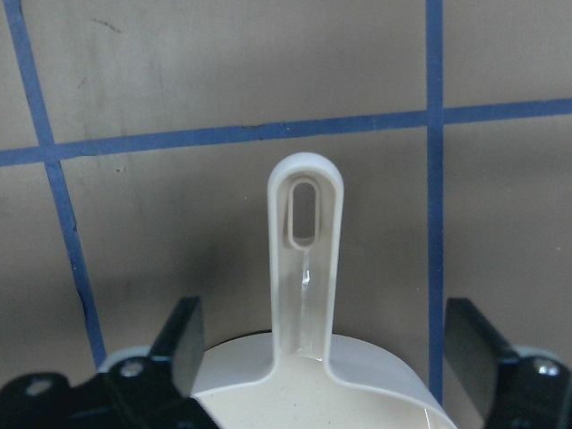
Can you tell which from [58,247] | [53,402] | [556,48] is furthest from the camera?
[58,247]

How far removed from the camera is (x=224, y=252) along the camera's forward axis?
0.885ft

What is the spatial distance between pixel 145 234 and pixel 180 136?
0.219 feet

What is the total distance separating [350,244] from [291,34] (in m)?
0.131

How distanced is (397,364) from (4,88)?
295 mm

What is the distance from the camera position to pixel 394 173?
0.256m

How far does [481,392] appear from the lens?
11.8 centimetres

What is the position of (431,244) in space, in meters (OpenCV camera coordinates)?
(0.093, 0.019, 0.266)

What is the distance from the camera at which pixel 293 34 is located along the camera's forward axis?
24.0cm

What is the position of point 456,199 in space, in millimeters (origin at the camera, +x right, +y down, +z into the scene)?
(106, -10, 259)

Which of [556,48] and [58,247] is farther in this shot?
[58,247]

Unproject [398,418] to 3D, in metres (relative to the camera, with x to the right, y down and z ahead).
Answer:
(0.077, 0.139, 0.286)

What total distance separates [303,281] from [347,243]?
1.49 inches

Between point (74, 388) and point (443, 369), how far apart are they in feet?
0.825

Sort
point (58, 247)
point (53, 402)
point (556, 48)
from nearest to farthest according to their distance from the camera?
1. point (53, 402)
2. point (556, 48)
3. point (58, 247)

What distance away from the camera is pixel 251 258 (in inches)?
10.65

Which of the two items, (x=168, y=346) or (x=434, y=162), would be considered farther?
(x=434, y=162)

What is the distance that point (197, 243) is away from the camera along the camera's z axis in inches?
10.59

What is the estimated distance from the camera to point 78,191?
0.263 metres

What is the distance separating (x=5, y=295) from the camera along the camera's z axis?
0.280 metres

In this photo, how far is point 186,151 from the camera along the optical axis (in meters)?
0.256

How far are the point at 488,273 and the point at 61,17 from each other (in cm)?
30.2
